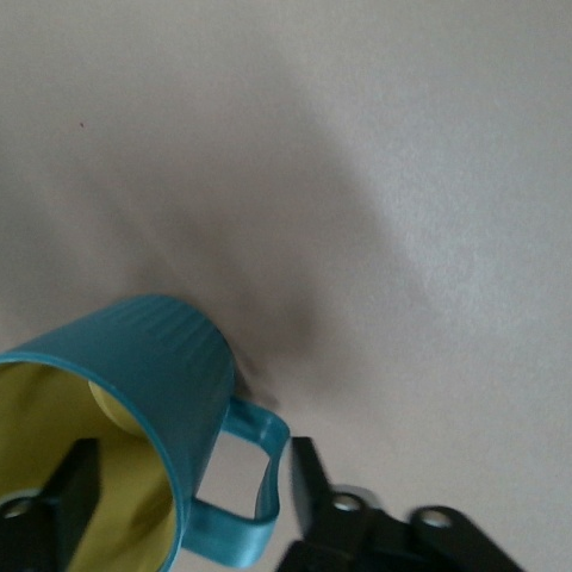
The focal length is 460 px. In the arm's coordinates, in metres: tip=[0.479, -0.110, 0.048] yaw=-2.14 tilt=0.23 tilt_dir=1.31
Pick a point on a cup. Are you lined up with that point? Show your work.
Cup: at (97, 411)
Spot straight below the gripper: (209, 426)
Error right in the image ≈ -0.054 m
Error up in the image ≈ -0.003 m
Image right, in the arm's axes = (cos(yaw), sin(yaw)) = (cos(-2.14), sin(-2.14)) = (-0.539, -0.842)
Image up, in the arm's axes = (-sin(yaw), cos(yaw)) = (0.842, -0.539)
Move = error right × image right + error up × image up = -0.054 × (-0.539, -0.842) + (-0.003) × (0.842, -0.539) = (0.027, 0.047) m
Target = tip + move = (0.479, -0.110) + (0.027, 0.047) = (0.506, -0.063) m
Distance to move = √(0.027² + 0.047²) = 0.054 m
Lined up (within 0.02 m)? 0.054 ≥ 0.02, so no
